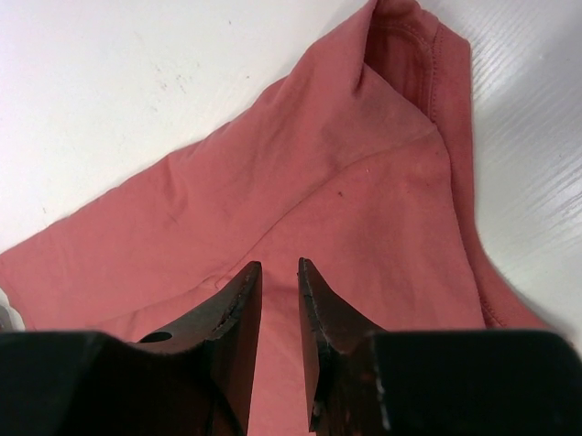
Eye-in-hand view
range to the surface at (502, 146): 19.3 centimetres
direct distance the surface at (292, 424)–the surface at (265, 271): 14.9 centimetres
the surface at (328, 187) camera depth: 24.0 centimetres
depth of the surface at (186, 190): 29.6 centimetres
